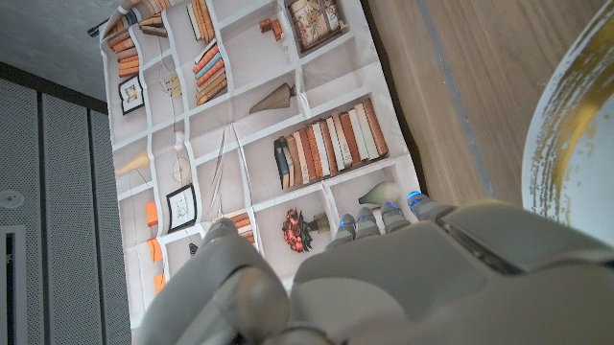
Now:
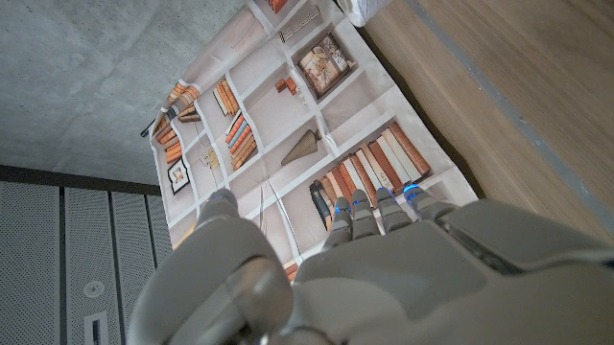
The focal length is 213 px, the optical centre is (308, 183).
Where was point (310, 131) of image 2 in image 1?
[286, 85]
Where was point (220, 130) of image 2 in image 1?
[188, 56]
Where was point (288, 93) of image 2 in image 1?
[272, 36]
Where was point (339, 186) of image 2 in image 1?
[303, 148]
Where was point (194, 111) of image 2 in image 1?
[160, 24]
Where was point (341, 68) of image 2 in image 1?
[331, 27]
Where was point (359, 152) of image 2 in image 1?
[329, 120]
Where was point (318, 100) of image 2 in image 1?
[301, 53]
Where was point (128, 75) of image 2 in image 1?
out of view
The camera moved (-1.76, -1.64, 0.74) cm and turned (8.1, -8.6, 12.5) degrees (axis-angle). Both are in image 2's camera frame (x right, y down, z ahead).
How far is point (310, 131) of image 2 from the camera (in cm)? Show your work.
In image 1: (286, 85)
Lens distortion: small, but non-square pixels can throw off triangulation
Depth: about 58.5 cm
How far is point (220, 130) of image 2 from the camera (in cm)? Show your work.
In image 1: (188, 56)
Lens distortion: small, but non-square pixels can throw off triangulation
Depth: about 72.6 cm
